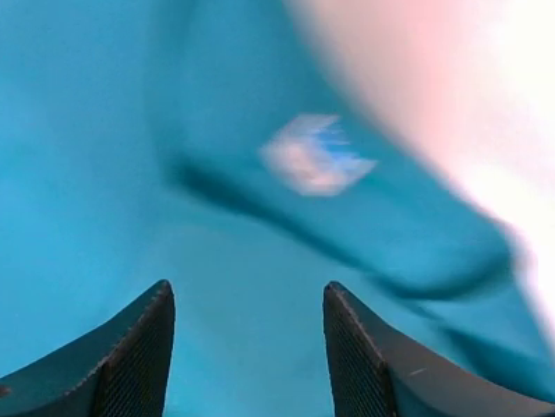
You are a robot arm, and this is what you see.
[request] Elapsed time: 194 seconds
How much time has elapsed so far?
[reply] 194 seconds
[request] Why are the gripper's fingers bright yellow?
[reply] They aren't yellow; they're black.
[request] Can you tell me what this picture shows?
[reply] A dark two-fingered gripper is open in front of a blurry blue-teal surface with a small whitish and blue patch on it, and a pale pinkish area fills the upper right.
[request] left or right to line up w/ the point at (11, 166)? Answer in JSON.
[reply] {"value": "left"}
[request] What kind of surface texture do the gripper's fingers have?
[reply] The dark fingers have rows of fine ridges along their inner faces.
